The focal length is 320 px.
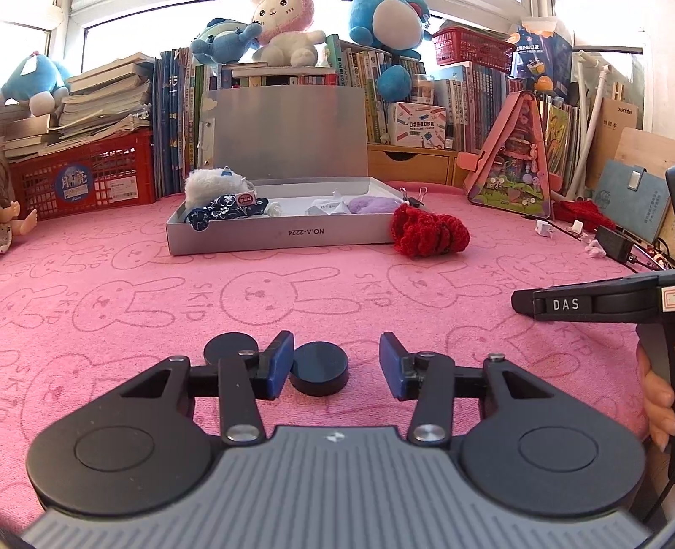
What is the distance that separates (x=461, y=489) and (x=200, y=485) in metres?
0.046

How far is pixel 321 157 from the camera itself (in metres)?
0.557

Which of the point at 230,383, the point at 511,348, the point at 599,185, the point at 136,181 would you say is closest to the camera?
the point at 230,383

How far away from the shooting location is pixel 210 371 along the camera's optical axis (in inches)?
3.65

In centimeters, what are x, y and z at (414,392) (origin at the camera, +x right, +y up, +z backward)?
(2.6, -4.4, -10.0)

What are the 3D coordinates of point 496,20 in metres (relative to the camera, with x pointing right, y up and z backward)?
(0.488, 0.749, -0.651)

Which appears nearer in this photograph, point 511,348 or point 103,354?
point 103,354

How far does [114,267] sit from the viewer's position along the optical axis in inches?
10.60

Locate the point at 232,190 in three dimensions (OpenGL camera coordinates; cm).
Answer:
(-12.3, 8.7, -34.7)

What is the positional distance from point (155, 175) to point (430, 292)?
1.720 feet

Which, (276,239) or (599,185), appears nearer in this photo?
(276,239)

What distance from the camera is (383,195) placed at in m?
0.490

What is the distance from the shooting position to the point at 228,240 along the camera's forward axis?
306mm

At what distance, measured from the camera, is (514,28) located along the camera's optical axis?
647mm

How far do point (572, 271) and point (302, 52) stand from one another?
0.594 metres

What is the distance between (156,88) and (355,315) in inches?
21.40

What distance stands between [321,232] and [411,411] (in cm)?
21.7

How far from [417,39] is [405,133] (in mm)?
265

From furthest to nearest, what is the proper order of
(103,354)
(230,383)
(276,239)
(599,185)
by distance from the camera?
1. (599,185)
2. (276,239)
3. (103,354)
4. (230,383)

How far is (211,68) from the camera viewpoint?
1.583 feet

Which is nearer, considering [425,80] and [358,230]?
[358,230]

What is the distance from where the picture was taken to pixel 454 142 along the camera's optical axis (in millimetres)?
633

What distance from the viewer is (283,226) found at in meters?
0.313
